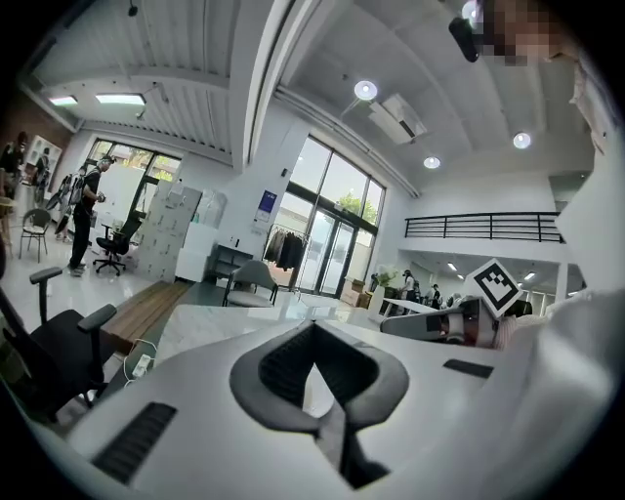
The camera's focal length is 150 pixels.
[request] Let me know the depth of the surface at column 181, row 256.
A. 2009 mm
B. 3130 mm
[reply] A
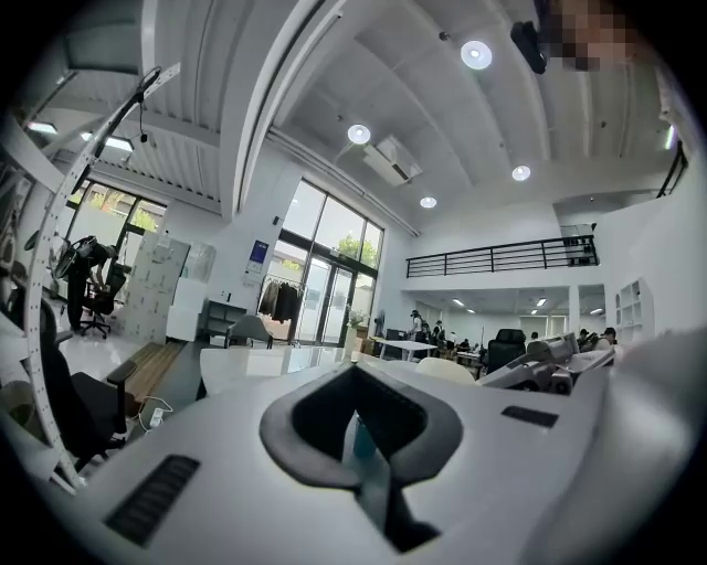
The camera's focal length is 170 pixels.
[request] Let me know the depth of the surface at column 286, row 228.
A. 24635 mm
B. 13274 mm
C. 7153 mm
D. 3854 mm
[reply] D
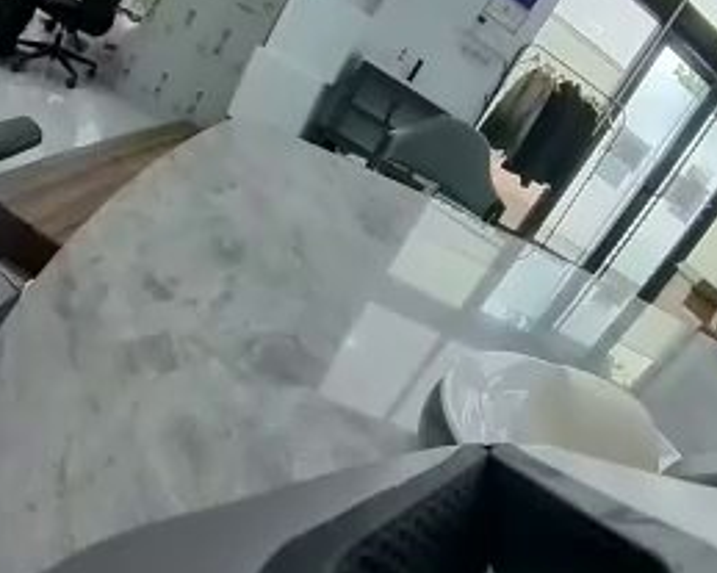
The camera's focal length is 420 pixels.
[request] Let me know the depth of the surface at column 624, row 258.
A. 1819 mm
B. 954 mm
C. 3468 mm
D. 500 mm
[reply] C
